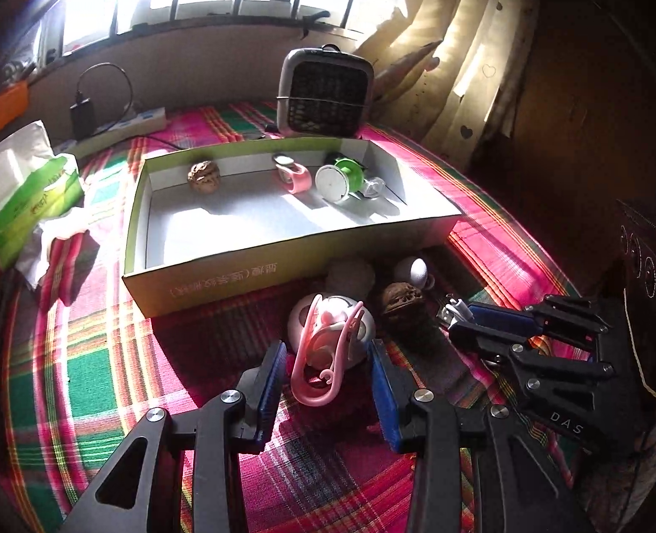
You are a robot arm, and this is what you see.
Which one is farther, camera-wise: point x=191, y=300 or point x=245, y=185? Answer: point x=245, y=185
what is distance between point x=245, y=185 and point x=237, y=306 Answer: around 12.7 centimetres
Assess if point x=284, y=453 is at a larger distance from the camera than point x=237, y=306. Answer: no
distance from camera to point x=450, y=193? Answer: around 30.8 centimetres
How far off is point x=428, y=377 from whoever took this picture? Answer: around 13.1 centimetres
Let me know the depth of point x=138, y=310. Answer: around 12.0 centimetres
